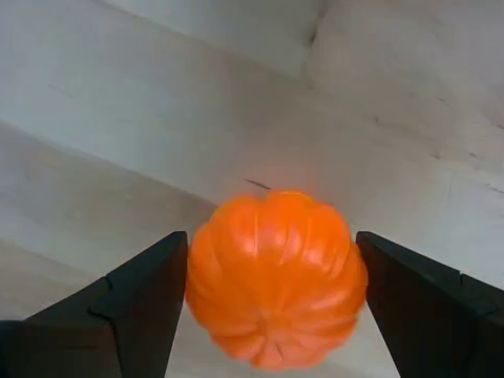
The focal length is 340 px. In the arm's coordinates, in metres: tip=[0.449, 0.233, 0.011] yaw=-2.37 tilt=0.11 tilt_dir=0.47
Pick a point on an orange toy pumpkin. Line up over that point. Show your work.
Orange toy pumpkin: at (276, 275)
Spot straight below the gripper: (281, 246)
Error right in the picture ~ -0.001 m
Error up in the picture ~ 0.003 m
Picture right, in the arm's axes = (cos(yaw), sin(yaw)) = (cos(-2.37), sin(-2.37)) = (-0.717, -0.697)
Picture up, in the arm's axes = (-sin(yaw), cos(yaw)) = (0.697, -0.717)
Move = error right * picture right + error up * picture up = -0.001 * (-0.717, -0.697) + 0.003 * (0.697, -0.717) = (0.003, -0.001) m
Target = tip + move = (0.449, 0.233) + (0.003, -0.001) = (0.452, 0.232) m
Length of the move = sqrt(0.003**2 + (-0.001)**2) = 0.003 m
Lined up already (within 0.02 m)? 0.003 < 0.02, so yes
